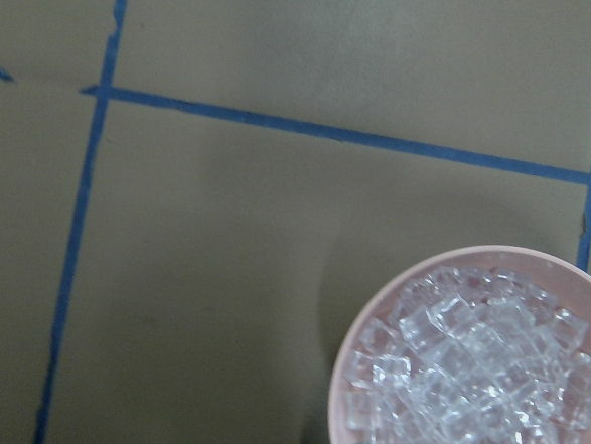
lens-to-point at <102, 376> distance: 37.4 centimeters.
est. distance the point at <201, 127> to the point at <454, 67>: 21.2 centimeters.
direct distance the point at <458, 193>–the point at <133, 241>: 26.5 centimeters.
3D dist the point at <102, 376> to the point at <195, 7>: 30.7 centimeters.
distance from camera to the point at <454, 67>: 37.8 centimeters.
